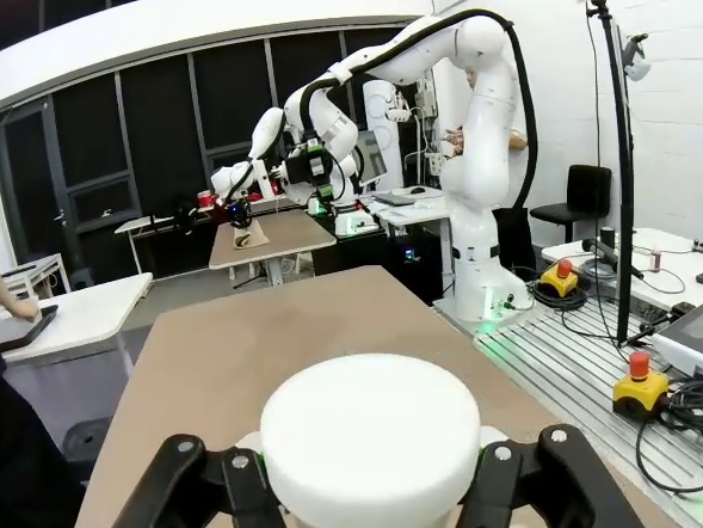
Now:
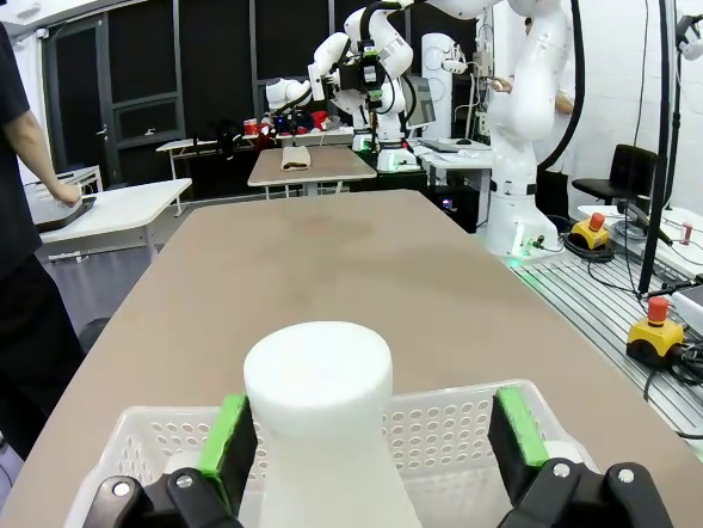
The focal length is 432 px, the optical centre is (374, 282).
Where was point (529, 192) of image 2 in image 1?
[493, 255]
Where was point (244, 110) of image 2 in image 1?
[196, 181]
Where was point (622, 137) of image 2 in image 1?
[574, 157]
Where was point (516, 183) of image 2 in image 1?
[478, 248]
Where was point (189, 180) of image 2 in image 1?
[149, 276]
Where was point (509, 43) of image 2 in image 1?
[449, 80]
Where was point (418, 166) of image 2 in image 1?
[376, 226]
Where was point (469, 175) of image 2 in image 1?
[427, 223]
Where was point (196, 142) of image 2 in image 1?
[153, 220]
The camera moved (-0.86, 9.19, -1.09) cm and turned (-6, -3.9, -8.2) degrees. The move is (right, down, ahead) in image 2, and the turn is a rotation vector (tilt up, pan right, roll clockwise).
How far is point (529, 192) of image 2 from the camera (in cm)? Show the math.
Match in image 1: (493, 255)
Lens distortion: too large to triangulate
Depth: about 98.1 cm
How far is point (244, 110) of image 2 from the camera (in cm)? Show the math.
Match in image 1: (196, 181)
Lens distortion: too large to triangulate
Depth: about 438.7 cm
